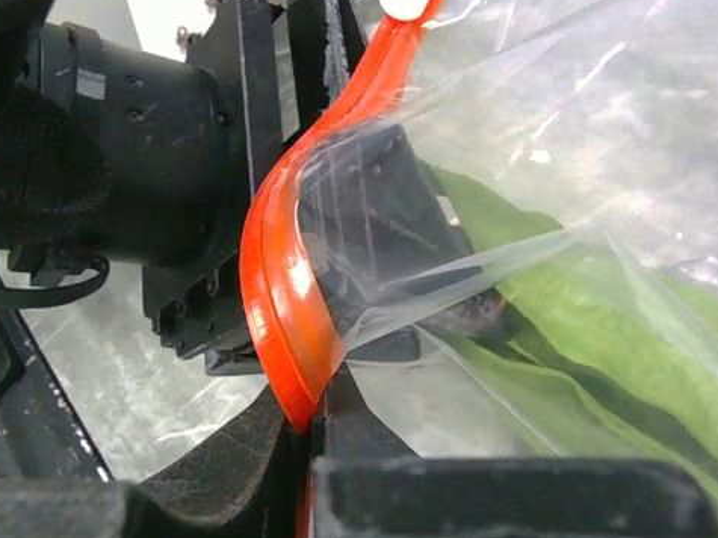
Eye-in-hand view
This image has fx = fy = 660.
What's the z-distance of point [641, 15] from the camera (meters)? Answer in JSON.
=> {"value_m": 0.297}
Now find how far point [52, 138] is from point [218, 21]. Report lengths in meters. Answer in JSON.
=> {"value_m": 0.063}
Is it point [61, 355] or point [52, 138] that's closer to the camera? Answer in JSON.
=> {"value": "point [52, 138]"}
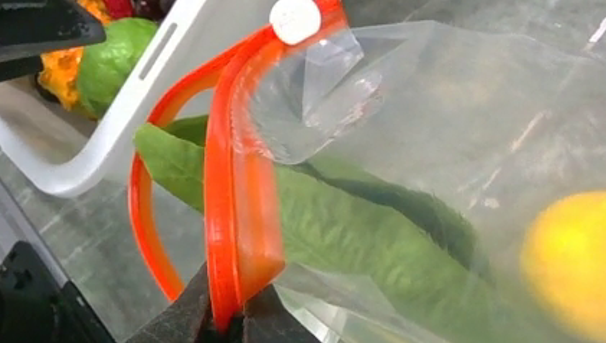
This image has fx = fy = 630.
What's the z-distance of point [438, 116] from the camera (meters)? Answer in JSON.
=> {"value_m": 0.394}
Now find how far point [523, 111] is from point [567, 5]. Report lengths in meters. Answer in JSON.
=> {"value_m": 0.081}
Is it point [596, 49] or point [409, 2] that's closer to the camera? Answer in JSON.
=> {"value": "point [596, 49]"}
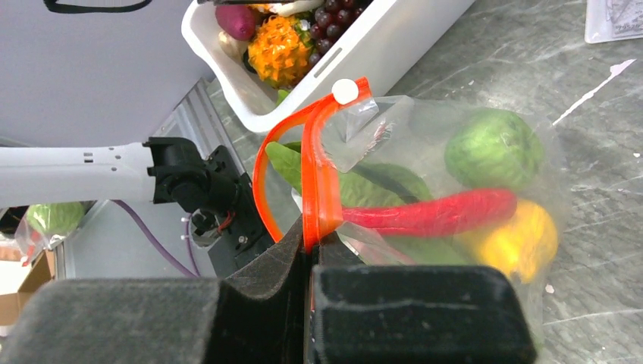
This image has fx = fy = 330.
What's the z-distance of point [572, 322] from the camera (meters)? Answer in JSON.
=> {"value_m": 0.288}
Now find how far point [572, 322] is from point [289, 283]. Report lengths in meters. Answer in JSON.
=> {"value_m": 0.328}
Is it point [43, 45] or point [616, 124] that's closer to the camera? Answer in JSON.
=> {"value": "point [616, 124]"}
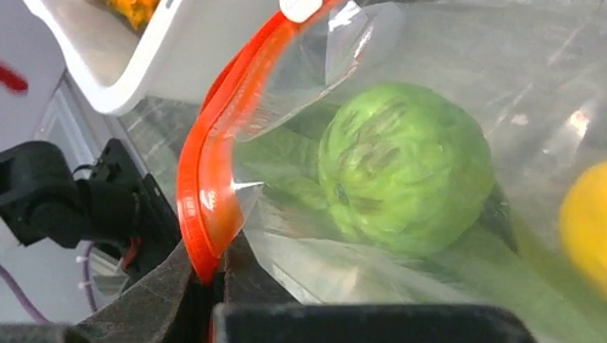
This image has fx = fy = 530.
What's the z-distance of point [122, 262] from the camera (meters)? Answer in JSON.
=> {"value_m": 0.536}
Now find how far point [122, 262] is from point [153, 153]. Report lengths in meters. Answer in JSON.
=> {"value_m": 0.119}
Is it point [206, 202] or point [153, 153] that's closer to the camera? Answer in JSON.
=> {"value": "point [206, 202]"}
